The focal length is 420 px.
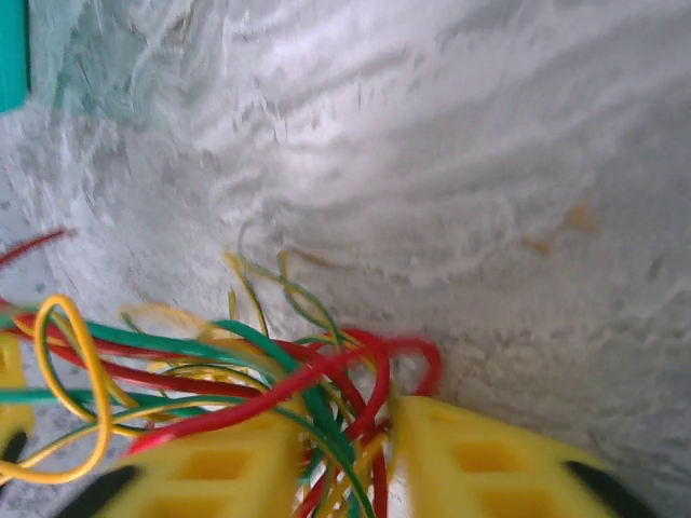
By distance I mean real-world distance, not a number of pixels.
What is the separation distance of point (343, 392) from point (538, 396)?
4.0 centimetres

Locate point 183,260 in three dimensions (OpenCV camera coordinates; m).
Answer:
(-0.069, 0.000, 0.177)

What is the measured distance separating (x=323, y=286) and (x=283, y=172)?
31 mm

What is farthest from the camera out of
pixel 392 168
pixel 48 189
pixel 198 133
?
pixel 48 189

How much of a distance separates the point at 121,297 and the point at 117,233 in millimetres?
60

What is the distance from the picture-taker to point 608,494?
2.19 inches

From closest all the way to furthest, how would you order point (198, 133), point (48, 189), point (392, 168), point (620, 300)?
1. point (620, 300)
2. point (392, 168)
3. point (198, 133)
4. point (48, 189)

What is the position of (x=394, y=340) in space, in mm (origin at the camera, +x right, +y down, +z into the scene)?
(11, 18, 96)

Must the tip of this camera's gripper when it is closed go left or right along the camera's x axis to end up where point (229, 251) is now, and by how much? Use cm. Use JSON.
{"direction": "left", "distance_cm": 4.1}

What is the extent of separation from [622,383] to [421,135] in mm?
51

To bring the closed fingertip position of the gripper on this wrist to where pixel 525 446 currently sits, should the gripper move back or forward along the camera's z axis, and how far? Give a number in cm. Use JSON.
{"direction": "back", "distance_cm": 2.5}

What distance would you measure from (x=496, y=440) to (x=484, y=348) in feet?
0.054

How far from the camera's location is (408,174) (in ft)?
0.262

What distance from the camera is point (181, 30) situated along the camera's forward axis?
12.2 centimetres

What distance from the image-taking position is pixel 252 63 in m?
0.103

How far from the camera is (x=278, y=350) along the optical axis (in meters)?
0.099

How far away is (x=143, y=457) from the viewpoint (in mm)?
68

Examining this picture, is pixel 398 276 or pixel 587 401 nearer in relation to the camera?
pixel 587 401

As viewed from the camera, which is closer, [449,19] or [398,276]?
[449,19]

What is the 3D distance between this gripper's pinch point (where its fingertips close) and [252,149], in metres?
0.074

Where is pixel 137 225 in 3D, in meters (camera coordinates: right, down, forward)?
(-0.103, -0.017, 0.206)

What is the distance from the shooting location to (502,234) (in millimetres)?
70

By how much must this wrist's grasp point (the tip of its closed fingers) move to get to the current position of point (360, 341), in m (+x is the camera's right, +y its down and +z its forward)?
(0.002, -0.015, 0.010)

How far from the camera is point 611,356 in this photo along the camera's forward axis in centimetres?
6.3

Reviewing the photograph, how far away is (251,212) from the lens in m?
0.125

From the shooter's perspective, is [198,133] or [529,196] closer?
[529,196]
